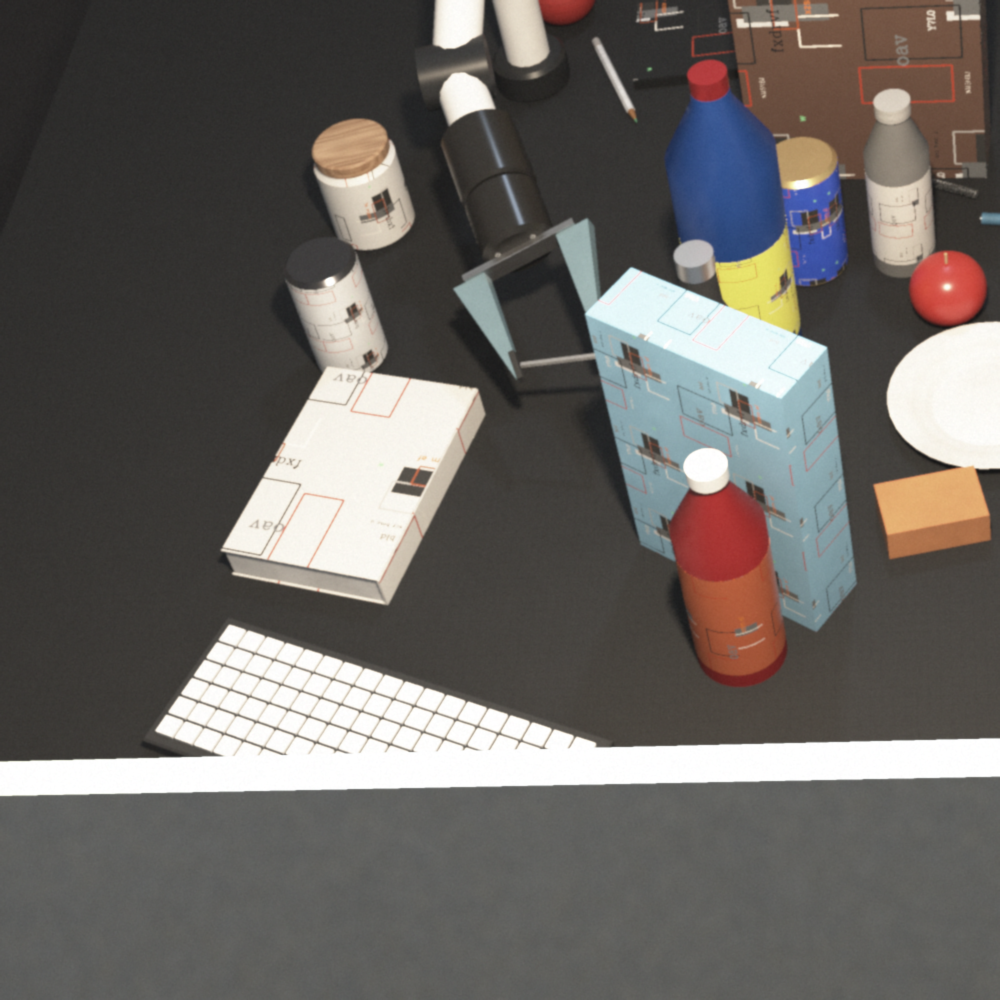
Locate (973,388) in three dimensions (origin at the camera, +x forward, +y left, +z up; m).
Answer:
(1.743, -0.393, 0.092)

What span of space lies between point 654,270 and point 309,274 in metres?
0.321

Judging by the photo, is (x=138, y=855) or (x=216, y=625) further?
(x=216, y=625)

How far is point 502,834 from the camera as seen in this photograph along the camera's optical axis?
1051 mm

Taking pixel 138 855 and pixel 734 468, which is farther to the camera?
pixel 734 468

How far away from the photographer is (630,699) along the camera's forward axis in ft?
5.287

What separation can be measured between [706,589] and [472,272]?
0.413 m

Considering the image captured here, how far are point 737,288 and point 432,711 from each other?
421mm

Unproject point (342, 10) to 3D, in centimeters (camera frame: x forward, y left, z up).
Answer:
(229.5, 17.2, 53.5)

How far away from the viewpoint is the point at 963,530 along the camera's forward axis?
5.346ft

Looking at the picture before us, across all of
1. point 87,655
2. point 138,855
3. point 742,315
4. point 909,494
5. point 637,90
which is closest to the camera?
point 138,855

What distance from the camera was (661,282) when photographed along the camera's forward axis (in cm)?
152.2

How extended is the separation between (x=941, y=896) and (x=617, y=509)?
0.727 metres

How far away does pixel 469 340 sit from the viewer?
6.268 feet

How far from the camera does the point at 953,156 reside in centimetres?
190.1

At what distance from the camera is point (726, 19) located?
2126 millimetres

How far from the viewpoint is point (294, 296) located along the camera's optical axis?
6.045ft
